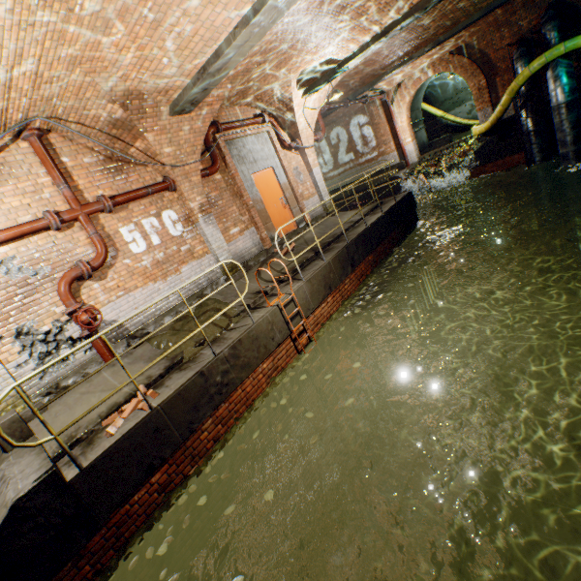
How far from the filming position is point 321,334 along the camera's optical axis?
704 centimetres

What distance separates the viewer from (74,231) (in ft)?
19.2

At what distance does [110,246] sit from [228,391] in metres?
3.86

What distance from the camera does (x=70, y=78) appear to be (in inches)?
180

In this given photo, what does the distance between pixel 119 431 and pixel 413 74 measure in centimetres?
1932

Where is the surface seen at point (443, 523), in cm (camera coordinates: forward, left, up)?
(624, -302, -460)

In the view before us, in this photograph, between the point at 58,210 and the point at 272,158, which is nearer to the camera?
the point at 58,210

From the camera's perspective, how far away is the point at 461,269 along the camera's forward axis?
15520 millimetres

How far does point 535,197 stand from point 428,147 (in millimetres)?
10412

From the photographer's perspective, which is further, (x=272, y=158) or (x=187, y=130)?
(x=272, y=158)

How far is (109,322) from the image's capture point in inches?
242

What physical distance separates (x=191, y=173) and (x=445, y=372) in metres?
9.09

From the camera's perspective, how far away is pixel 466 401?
337 inches

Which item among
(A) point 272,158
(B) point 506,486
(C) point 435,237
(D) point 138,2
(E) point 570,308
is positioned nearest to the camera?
(D) point 138,2

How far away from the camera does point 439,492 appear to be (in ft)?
22.2

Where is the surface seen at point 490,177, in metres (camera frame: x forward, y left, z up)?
(14.32, -9.11, 5.17)

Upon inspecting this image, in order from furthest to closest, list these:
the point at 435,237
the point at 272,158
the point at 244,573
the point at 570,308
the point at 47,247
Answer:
the point at 435,237 → the point at 570,308 → the point at 272,158 → the point at 47,247 → the point at 244,573

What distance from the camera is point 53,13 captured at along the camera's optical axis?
11.2ft

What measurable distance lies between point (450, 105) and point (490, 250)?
14938 mm

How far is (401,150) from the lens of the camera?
58.5 ft

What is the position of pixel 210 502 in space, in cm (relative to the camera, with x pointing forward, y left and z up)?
(490, 127, -334)

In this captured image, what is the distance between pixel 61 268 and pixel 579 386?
475 inches
